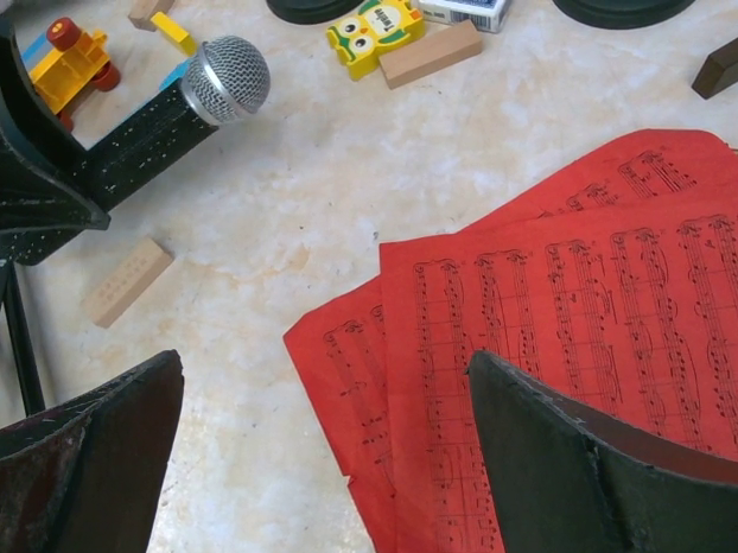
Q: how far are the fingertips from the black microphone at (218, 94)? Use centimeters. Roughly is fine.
22 centimeters

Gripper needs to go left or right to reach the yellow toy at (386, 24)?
right

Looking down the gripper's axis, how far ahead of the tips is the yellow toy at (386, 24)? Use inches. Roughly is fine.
13 inches

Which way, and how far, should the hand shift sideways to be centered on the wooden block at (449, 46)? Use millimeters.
right: 88 millimeters

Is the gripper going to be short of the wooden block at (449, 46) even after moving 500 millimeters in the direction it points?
no

